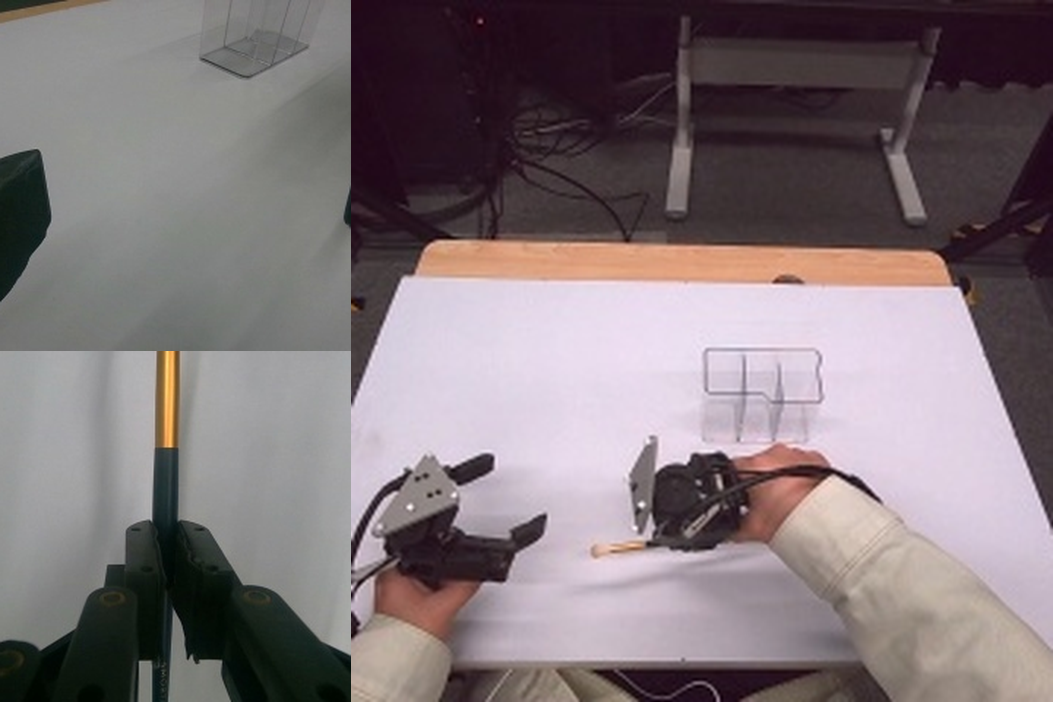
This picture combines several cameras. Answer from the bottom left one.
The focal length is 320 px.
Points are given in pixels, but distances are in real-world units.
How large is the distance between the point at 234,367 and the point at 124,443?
0.194 feet

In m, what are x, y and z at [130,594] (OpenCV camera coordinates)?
(-0.009, 0.014, 0.066)

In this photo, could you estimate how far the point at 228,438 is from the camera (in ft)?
0.480

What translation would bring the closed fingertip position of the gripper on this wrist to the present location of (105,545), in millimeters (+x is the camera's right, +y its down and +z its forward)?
(-26, 2, 27)

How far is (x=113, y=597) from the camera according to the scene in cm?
6.6

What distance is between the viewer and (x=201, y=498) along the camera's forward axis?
146mm

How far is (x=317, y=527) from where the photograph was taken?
0.513 ft

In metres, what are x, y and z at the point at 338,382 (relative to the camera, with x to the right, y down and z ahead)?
(0.073, -0.065, 0.153)

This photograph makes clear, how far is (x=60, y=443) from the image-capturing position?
0.437ft

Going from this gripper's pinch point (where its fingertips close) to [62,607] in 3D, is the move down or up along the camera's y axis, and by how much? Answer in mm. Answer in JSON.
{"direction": "down", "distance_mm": 30}

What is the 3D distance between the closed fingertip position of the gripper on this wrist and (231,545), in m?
0.048

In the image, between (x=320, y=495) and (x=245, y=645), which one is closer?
(x=245, y=645)

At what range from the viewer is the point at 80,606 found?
140 mm

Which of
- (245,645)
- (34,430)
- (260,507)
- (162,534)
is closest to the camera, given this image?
(245,645)

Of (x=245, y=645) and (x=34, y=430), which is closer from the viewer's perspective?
(x=245, y=645)

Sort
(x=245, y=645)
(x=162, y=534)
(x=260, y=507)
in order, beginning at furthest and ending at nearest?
(x=260, y=507), (x=162, y=534), (x=245, y=645)

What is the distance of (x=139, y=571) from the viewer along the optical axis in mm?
71

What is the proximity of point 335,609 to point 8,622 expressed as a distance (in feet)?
0.502

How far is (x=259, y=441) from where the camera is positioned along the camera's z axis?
149 mm

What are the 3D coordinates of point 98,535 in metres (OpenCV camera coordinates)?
(-0.034, 0.004, 0.139)

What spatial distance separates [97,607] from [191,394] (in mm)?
111

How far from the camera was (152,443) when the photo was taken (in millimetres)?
140

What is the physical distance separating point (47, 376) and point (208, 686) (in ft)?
0.520

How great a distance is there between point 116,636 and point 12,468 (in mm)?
106

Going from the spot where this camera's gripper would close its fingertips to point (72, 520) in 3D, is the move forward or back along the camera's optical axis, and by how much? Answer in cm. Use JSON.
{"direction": "forward", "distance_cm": 2.4}

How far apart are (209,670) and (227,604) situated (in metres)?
0.095

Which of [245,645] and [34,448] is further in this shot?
[34,448]
